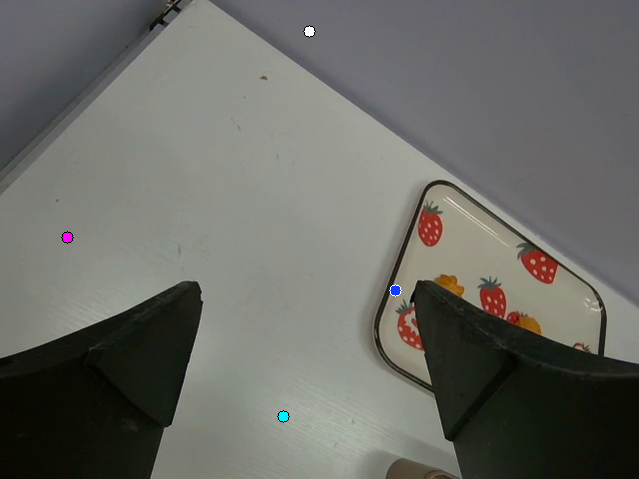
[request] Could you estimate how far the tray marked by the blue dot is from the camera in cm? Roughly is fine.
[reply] ~46cm
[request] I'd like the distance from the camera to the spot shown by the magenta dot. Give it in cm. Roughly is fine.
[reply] ~34cm
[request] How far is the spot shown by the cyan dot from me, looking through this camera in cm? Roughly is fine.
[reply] ~37cm
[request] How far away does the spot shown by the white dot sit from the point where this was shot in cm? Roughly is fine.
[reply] ~46cm
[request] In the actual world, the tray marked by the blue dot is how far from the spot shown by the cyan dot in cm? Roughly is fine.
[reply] ~19cm
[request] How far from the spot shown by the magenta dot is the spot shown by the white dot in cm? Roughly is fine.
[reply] ~35cm
